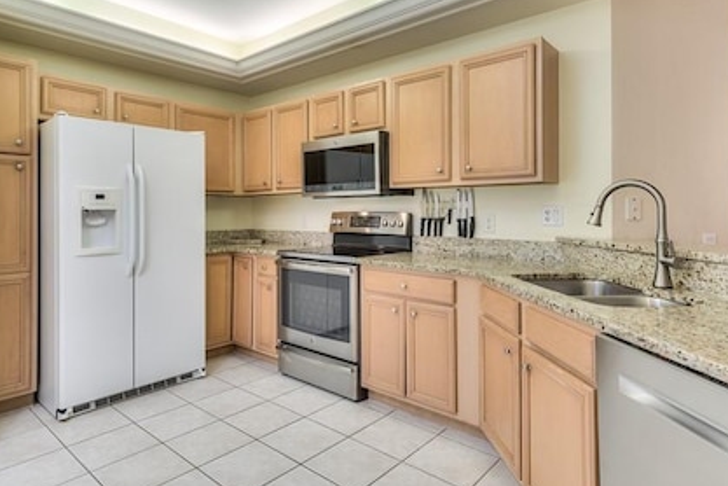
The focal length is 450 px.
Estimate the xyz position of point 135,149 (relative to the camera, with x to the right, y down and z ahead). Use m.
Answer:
(-1.53, -0.63, 2.92)

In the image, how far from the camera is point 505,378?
2137 mm

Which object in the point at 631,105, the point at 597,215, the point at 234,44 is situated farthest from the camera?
the point at 234,44

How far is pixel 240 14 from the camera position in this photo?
351 cm

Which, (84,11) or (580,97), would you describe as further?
(84,11)

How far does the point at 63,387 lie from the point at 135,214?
1.10 m

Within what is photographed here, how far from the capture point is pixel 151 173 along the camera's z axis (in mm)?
3021

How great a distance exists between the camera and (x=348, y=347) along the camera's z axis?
303cm

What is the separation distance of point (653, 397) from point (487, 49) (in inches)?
91.6

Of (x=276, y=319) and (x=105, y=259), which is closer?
(x=105, y=259)

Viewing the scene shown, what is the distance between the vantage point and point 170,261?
3.16 m

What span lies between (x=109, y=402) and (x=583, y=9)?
374 centimetres

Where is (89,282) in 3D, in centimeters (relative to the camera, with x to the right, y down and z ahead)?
(-170, 24, 276)

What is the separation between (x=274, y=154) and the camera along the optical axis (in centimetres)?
392

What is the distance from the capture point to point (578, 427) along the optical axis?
157cm

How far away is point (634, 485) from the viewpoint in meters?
1.33

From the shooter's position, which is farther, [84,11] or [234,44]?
[234,44]

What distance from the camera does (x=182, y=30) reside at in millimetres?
3687

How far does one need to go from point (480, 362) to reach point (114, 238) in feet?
7.75

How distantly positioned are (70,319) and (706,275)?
3.19 meters

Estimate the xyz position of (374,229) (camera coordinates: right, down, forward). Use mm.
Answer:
(71, -112, 3531)

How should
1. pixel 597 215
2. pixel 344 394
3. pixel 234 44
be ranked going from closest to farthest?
pixel 597 215 < pixel 344 394 < pixel 234 44

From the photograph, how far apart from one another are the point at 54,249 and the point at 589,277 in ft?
9.91
